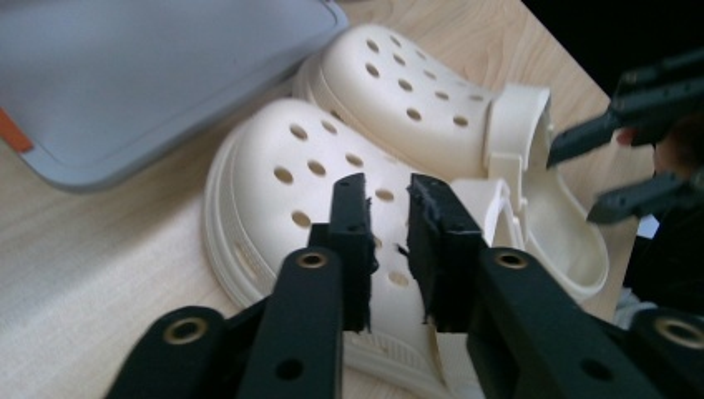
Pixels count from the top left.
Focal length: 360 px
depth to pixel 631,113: 20.6 cm
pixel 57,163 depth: 17.6 cm
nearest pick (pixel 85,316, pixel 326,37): pixel 85,316
